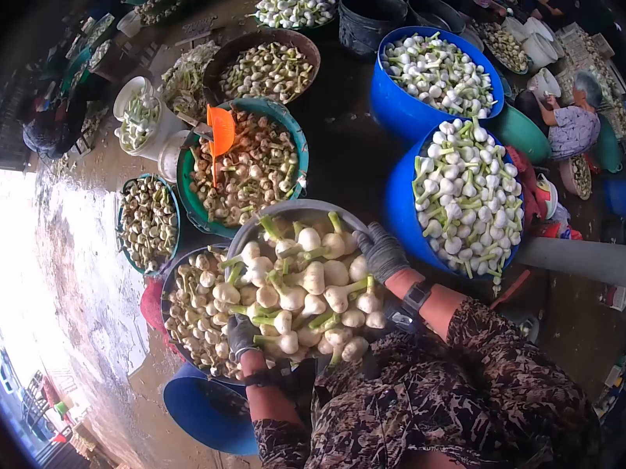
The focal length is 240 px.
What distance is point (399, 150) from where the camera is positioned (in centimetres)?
107.3

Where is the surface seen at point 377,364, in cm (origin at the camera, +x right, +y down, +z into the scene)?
(12.7, 26.2, 41.9)

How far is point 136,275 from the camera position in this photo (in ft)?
4.230

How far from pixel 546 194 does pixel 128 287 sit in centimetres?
258.7

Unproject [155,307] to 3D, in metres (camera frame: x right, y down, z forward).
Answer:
(-0.867, 0.389, 1.068)

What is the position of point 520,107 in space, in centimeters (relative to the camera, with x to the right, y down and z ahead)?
(121.5, -77.1, 86.5)

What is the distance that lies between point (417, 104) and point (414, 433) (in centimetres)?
95.8

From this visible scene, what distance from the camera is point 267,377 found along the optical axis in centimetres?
39.7

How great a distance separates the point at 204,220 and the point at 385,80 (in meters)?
0.891

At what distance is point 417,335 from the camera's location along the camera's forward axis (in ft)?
1.776

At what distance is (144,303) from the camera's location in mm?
1103

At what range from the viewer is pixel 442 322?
0.326 m

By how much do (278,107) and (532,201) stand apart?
3.723 feet

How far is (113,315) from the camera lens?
54.02 inches

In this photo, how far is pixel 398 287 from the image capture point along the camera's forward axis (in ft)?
1.310

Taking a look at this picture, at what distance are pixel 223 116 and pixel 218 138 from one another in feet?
0.263

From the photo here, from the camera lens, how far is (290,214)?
0.504 metres

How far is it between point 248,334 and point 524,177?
4.058 feet
